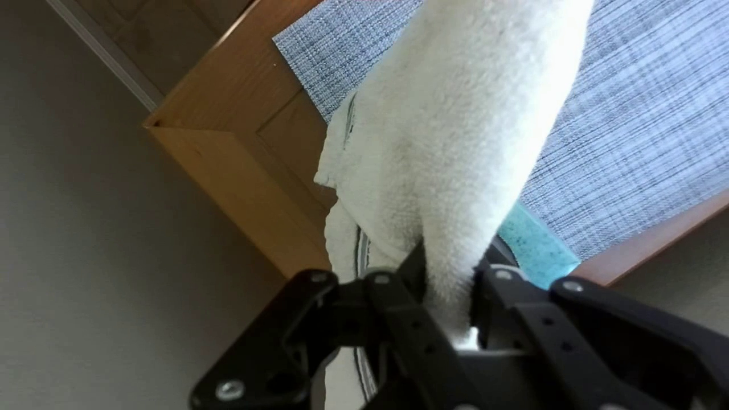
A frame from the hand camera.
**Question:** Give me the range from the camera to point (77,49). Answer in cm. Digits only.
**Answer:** 93.3

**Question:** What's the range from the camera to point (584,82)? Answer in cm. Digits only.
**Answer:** 37.1

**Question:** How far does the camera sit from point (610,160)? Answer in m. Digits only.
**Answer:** 0.385

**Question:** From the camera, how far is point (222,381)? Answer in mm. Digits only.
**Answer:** 85

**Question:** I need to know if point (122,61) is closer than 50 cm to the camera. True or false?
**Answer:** false

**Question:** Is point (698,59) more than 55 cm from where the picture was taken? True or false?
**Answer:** false

